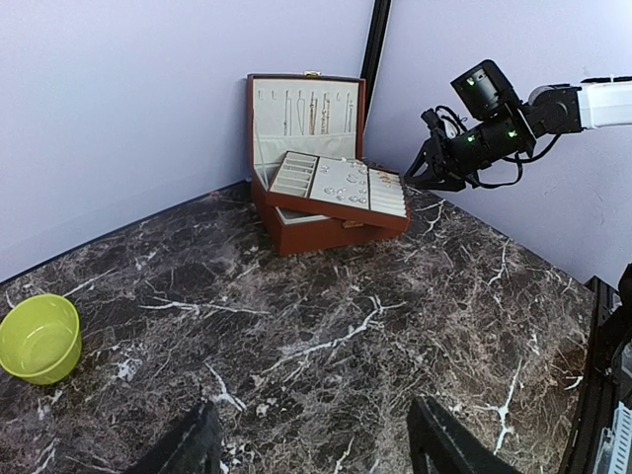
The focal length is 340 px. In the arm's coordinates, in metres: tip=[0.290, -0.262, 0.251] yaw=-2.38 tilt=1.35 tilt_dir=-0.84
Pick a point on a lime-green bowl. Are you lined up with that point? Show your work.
Lime-green bowl: pixel (40, 331)
Going straight down, the gripper lands: below the image
Gap right in the image: about -0.302 m
Gap up in the image: about 0.140 m
Image right, in the arm's axes = (cos(yaw), sin(yaw)) = (cos(-2.38), sin(-2.38)) = (-0.724, -0.690)
Image up, in the arm's axes = (-sin(yaw), cos(yaw)) = (0.690, -0.724)
Move = gap right * image right + gap up * image up = -0.302 * (-0.724, -0.690) + 0.140 * (0.690, -0.724) = (0.315, 0.107) m
New position = tip + move = (0.290, -0.262) + (0.315, 0.107) = (0.605, -0.155) m
Length of the move = sqrt(0.315^2 + 0.107^2) = 0.333 m
Lined up (within 0.02 m)? 0.333 >= 0.02, so no
